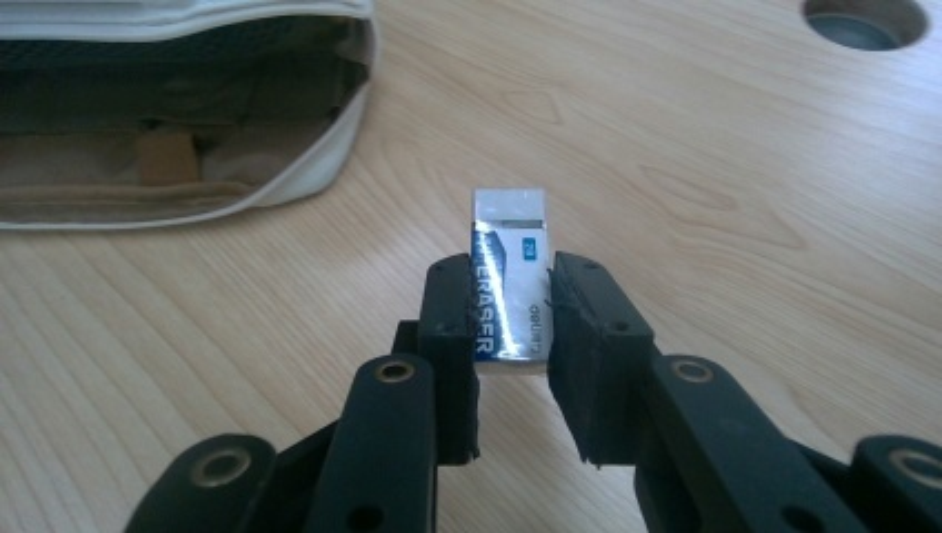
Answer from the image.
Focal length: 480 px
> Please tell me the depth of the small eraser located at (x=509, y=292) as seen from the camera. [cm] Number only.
9.0
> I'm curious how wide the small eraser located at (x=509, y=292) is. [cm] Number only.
1.4
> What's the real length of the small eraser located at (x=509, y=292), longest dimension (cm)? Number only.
3.6
